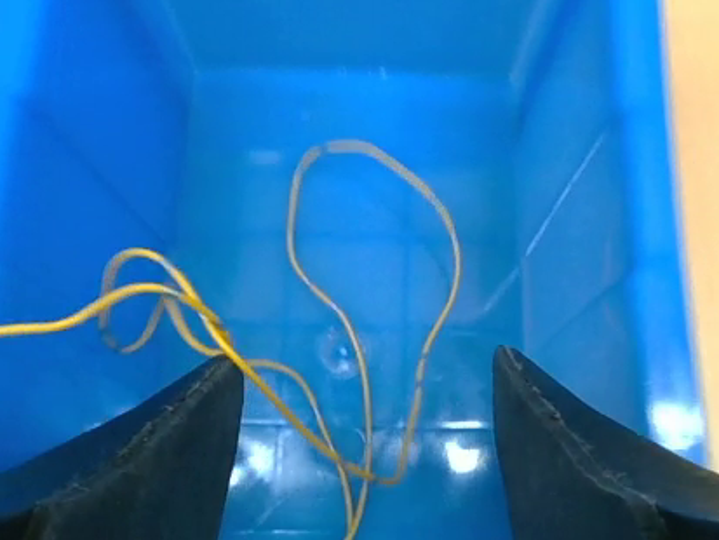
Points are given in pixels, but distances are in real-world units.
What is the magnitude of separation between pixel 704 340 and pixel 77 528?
0.741 feet

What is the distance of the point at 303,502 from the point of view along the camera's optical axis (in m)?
0.226

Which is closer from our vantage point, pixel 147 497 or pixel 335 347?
pixel 147 497

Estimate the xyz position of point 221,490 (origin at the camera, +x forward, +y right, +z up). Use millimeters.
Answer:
(132, -26, -42)

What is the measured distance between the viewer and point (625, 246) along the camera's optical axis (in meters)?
0.146

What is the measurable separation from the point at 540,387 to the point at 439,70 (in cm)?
17.6

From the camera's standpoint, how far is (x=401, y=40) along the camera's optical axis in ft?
0.817

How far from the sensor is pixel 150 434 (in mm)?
99

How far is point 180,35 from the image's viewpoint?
24.3 cm

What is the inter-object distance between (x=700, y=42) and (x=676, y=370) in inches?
7.92

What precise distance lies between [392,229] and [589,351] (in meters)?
0.102

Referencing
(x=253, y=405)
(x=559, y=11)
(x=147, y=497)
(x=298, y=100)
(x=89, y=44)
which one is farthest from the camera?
(x=298, y=100)

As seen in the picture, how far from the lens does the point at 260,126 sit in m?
0.263

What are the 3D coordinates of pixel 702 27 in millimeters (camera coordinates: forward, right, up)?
(277, 142, 100)

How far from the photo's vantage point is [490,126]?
0.262 metres

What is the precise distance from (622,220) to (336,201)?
127mm

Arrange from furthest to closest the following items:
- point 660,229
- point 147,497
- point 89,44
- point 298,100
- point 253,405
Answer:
point 298,100 > point 253,405 > point 89,44 > point 660,229 > point 147,497

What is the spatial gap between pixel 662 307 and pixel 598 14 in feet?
0.258

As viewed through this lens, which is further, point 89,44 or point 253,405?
point 253,405

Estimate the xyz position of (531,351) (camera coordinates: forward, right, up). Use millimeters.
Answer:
(225, 57, -27)

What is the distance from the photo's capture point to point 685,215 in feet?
0.831

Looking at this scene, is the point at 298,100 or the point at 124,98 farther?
the point at 298,100

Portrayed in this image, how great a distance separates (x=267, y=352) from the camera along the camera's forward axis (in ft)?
0.786
